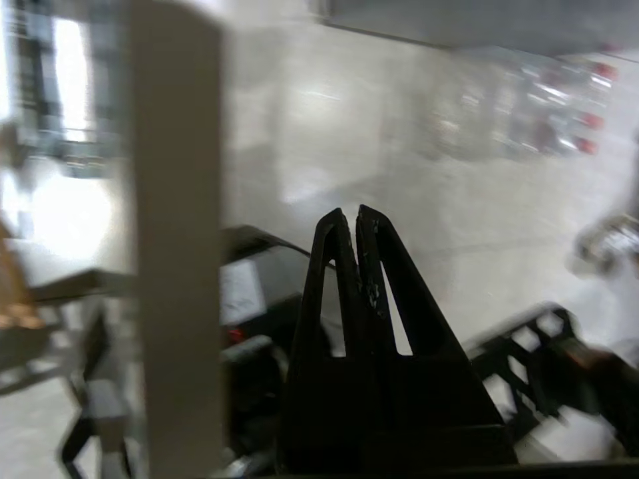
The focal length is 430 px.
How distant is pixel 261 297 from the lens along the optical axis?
2.080ft

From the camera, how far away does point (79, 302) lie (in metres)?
0.72

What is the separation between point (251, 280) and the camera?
63.2cm

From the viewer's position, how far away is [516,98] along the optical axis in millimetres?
1065

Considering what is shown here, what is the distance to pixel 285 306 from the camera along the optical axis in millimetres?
643
